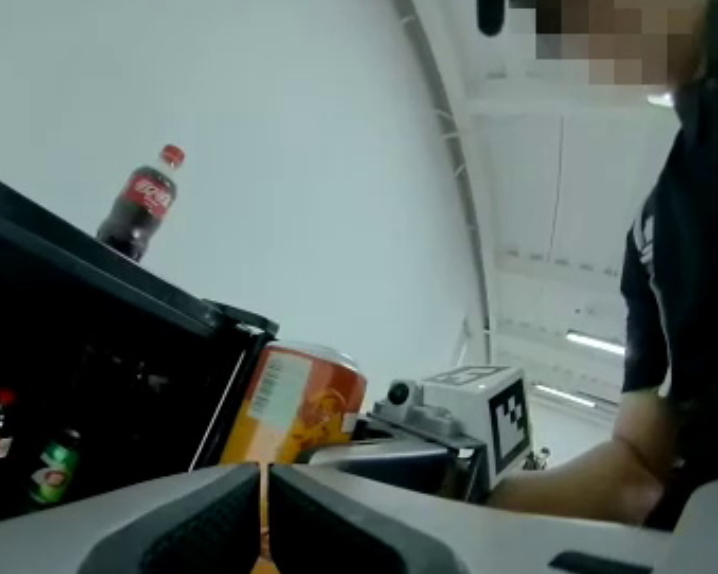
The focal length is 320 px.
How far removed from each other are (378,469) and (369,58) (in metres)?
1.441

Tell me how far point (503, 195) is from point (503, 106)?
97.2cm

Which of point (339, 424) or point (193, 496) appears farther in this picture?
point (339, 424)

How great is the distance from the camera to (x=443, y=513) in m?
0.073

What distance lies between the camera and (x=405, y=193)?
159.0cm

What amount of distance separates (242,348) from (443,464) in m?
0.219

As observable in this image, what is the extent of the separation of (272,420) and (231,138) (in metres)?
0.743

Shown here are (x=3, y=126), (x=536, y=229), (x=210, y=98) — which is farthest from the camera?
(x=536, y=229)

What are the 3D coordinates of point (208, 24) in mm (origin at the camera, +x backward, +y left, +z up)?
(-591, 304, 640)

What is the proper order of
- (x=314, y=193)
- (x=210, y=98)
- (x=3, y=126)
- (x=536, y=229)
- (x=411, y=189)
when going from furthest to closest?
1. (x=536, y=229)
2. (x=411, y=189)
3. (x=314, y=193)
4. (x=210, y=98)
5. (x=3, y=126)

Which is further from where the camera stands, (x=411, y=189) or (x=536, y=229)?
(x=536, y=229)

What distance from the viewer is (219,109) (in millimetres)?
655

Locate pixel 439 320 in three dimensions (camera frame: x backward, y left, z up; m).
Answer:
(-2.469, -0.605, -0.247)

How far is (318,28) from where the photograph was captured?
2.993ft

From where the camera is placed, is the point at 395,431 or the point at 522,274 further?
the point at 522,274

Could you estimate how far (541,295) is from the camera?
3565 mm

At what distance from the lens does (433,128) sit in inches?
72.47

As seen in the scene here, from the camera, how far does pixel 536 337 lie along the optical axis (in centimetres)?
423.0

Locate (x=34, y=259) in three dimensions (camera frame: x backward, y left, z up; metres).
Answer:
(-0.149, 0.222, 0.025)

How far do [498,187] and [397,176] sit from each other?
1399 millimetres

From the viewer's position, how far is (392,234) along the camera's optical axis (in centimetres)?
152.2

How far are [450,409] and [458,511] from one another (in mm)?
147

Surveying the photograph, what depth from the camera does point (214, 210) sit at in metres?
0.688
